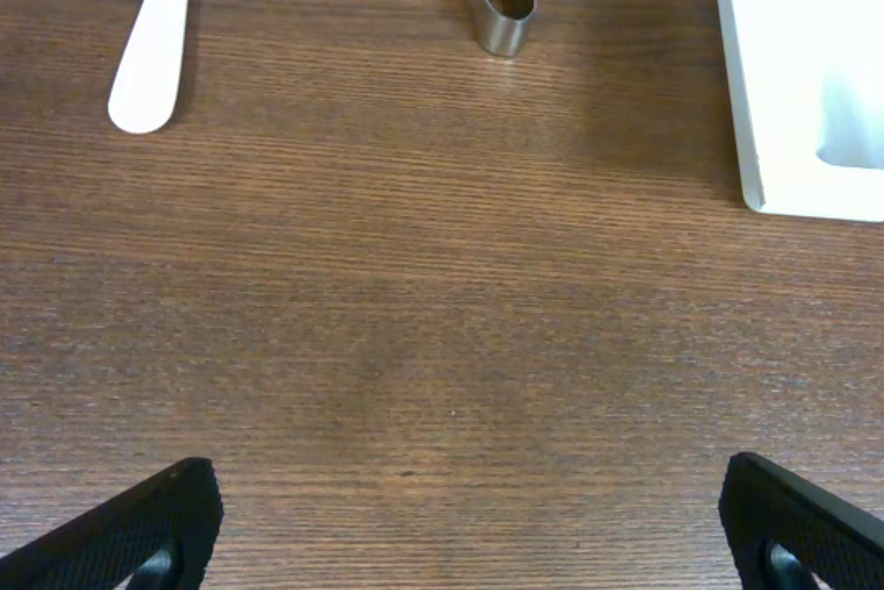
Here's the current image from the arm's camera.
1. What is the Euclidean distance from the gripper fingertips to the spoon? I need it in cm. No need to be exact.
19 cm
